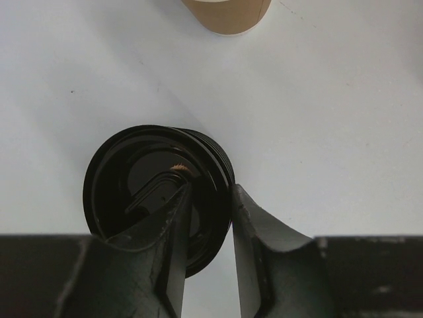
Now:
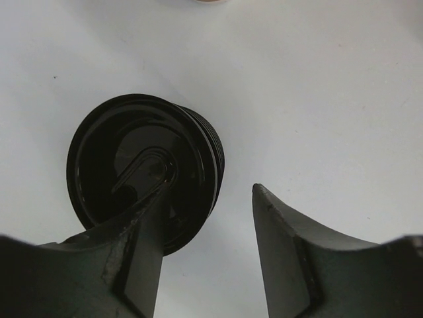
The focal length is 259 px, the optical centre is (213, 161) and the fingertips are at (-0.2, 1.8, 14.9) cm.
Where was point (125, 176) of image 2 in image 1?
[140, 198]
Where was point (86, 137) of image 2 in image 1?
[104, 162]
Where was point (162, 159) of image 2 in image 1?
[175, 184]
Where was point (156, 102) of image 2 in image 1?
[168, 131]
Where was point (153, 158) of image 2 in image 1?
[166, 183]
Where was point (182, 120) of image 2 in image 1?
[193, 147]
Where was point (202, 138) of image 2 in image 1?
[212, 161]
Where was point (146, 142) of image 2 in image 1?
[160, 168]
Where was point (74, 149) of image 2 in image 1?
[92, 171]
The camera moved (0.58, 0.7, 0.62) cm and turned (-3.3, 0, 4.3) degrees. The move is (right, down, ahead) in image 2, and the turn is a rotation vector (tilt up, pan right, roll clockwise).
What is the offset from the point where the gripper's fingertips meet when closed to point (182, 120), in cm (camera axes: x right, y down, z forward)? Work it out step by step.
Same point in image 1: (193, 147)
Lens distortion: small
Corrected for the turn = (193, 147) rotated by (3.3, 0, -4.3) degrees = (191, 134)
Parallax in y = 134 - 120 = 14 px
Pixels from centre = 134 - 161 = -27 px
Depth = (focal length * move down - pixels from centre * move ahead) / parallax = (259 * 0.7 - (-27) * 0.62) / 14 = (181.3 - (-16.74)) / 14 = 198.04 / 14 = 14.1 cm
Right of the camera = (x - centre x) * depth / focal length = (182 - 213) * 14.1 / 259 = -1.7 cm
Down from the camera = (y - centre y) * depth / focal length = (120 - 161) * 14.1 / 259 = -2.2 cm
Offset = (right, down, depth) - fingertips = (-1.7, -2.2, 14.1) - (-0.2, 1.8, 14.9) = (-1.5, -4.0, -0.8) cm
Is that point where the fingertips would close? no
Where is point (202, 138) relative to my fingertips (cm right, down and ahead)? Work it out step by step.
Same point in image 1: (212, 161)
Lens distortion: small
Corrected for the turn = (212, 161) rotated by (3.3, 0, -4.3) degrees = (211, 146)
Parallax in x = 211 - 202 = 9 px, too small to triangulate
Depth by eye ≈ 14.5 cm
Right of the camera = (x - centre x) * depth / focal length = (202 - 213) * 14.5 / 259 = -0.6 cm
Down from the camera = (y - centre y) * depth / focal length = (138 - 161) * 14.5 / 259 = -1.3 cm
Offset = (right, down, depth) - fingertips = (-0.6, -1.3, 14.5) - (-0.2, 1.8, 14.9) = (-0.4, -3.1, -0.4) cm
Is that point where the fingertips would close? no
